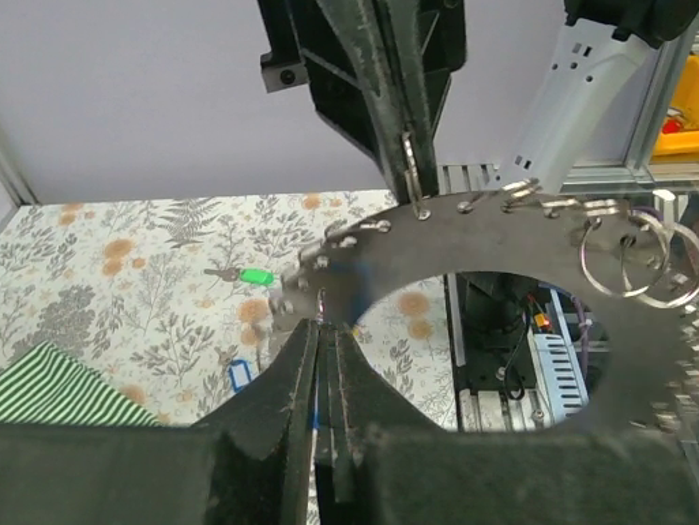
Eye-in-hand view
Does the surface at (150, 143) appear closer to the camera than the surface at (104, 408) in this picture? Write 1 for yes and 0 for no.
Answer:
0
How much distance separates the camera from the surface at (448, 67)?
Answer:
7.9 in
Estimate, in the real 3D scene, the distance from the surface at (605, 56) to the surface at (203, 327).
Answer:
20.4 in
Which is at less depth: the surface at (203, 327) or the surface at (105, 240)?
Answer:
the surface at (203, 327)
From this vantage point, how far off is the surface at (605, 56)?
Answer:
17.4 in
